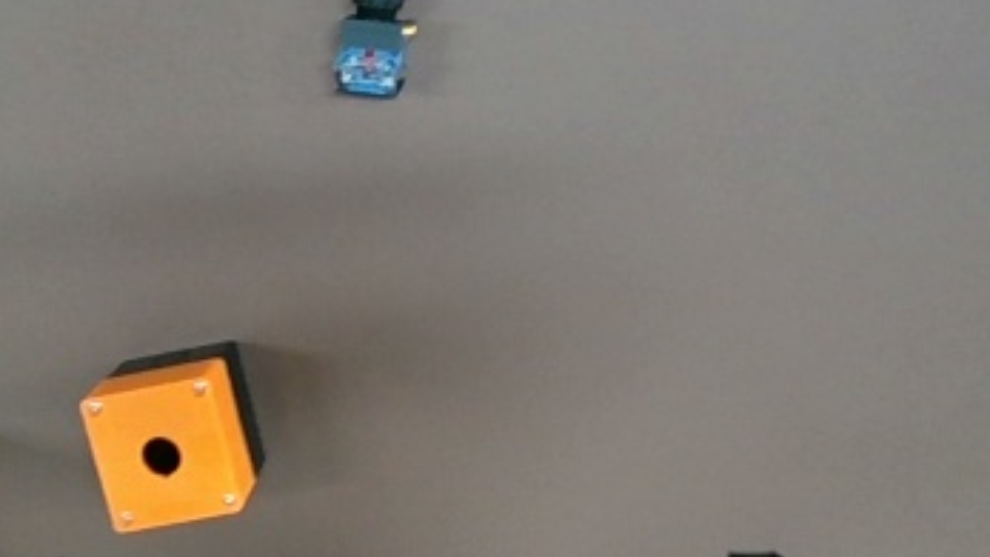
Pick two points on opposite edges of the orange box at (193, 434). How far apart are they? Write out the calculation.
Actual size: about 8.8 cm
Opposite edges: (94, 457), (256, 420)
Apparent size = sqrt((256 - 94)^2 + (457 - 420)^2) = 166 px
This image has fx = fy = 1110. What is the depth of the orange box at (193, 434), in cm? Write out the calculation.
Distance from the camera = focal length * actual size / apparent size = 1110 * 8.8 / 166 = 58.8 cm
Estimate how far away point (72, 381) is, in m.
0.650
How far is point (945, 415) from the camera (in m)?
0.636
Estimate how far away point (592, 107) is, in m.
0.612
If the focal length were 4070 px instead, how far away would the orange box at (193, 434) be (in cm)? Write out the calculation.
Distance from the camera = focal length * actual size / apparent size = 4070 * 8.8 / 166 = 215.8 cm
